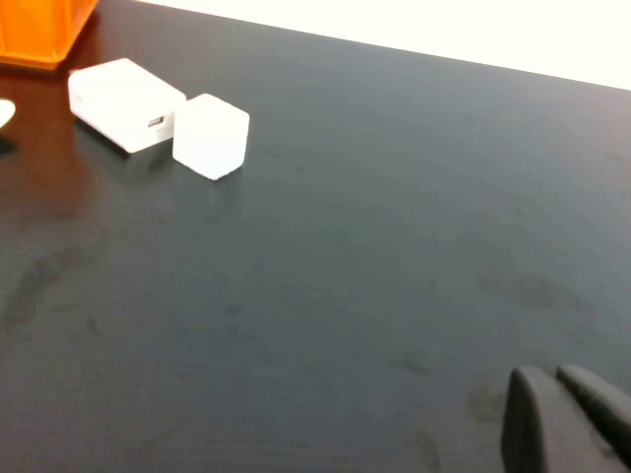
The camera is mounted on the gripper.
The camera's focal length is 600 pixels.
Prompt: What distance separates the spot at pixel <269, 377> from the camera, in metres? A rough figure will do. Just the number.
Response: 0.25

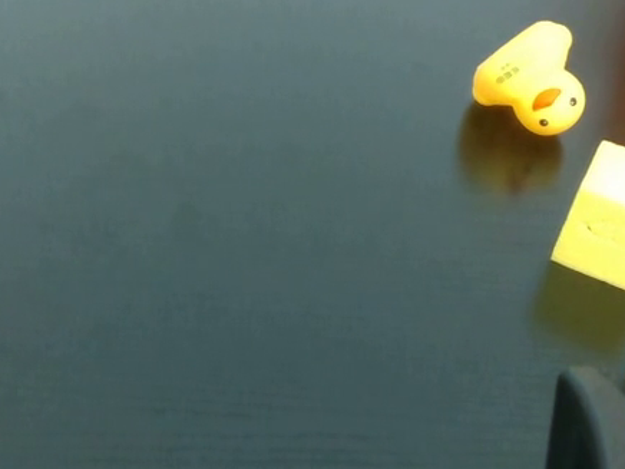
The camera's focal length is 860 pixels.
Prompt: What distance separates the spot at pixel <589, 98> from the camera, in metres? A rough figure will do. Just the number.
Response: 0.44

